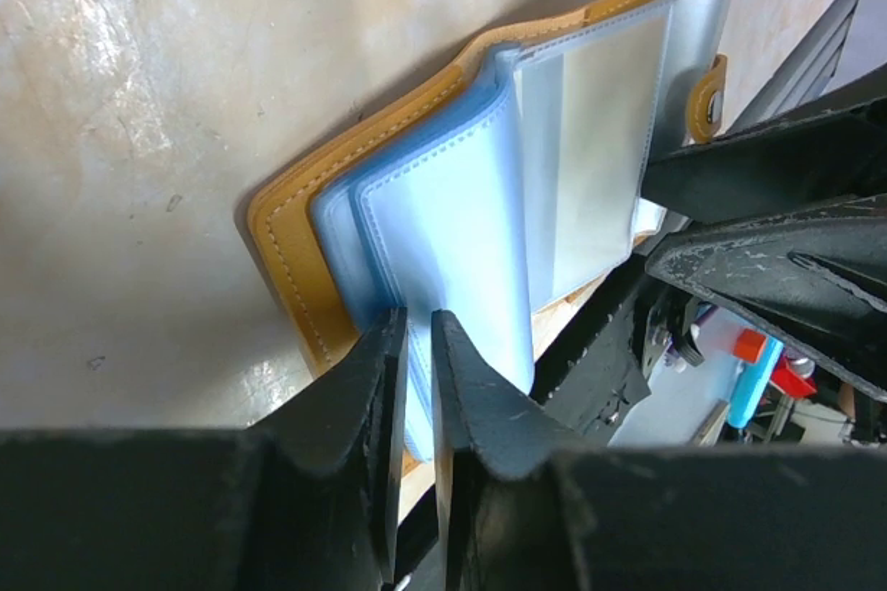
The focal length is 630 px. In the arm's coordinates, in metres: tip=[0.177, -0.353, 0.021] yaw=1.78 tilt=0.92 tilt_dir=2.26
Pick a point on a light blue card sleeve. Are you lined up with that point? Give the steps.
Light blue card sleeve: pixel (447, 231)
Where the gripper would land if lowered straight down: (381, 310)
Offset right in the image ≈ 0.008 m
Offset up in the image ≈ 0.024 m
Image right, in the arm's axes = (cos(yaw), sin(yaw)) = (cos(1.78), sin(1.78)) = (-0.208, 0.978)
Image up, in the arm's axes = (-sin(yaw), cos(yaw)) = (-0.978, -0.208)
Move = offset right * image right + offset up * image up = 0.008 * (-0.208, 0.978) + 0.024 * (-0.978, -0.208) = (-0.025, 0.003) m
Target = tip + move = (0.177, -0.353) + (-0.025, 0.003) = (0.152, -0.350) m
Distance to move = sqrt((-0.025)^2 + 0.003^2) = 0.025 m
Lined up (within 0.02 m)? 0.025 >= 0.02, so no
